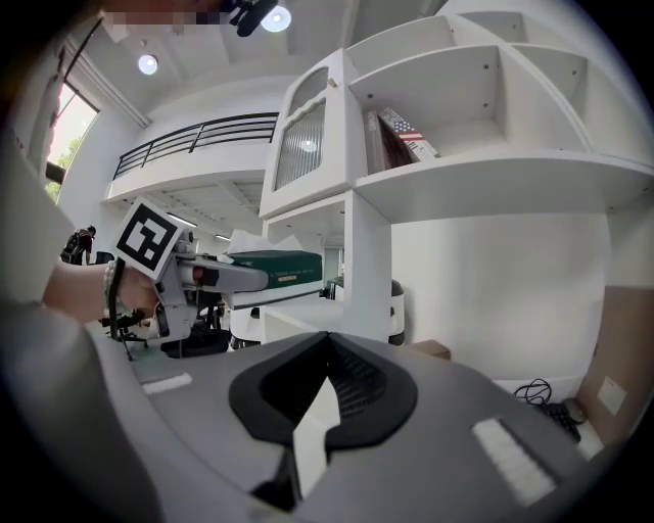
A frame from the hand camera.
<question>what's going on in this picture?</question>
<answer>a person's hand is holding a gripper device with a green object in its jaws, next to a white shelving unit in a bright room with a balcony.</answer>
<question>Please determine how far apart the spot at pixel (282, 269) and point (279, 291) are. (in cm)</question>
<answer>about 3.2 cm</answer>
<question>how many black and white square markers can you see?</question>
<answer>just one</answer>
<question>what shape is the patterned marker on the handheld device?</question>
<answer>it's square.</answer>
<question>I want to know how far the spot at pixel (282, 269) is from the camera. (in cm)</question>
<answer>about 21.1 cm</answer>
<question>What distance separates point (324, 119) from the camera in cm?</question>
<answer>about 28.8 cm</answer>
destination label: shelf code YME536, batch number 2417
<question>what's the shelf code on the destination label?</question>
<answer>YME536</answer>
